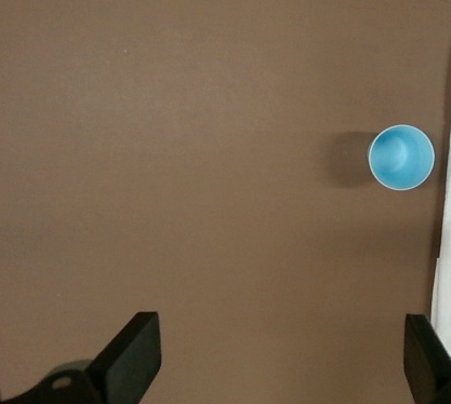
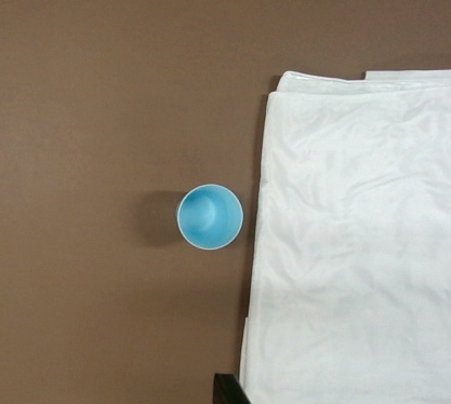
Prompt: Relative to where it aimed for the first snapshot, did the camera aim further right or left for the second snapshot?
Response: Right

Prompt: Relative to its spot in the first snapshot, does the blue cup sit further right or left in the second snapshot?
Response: Left

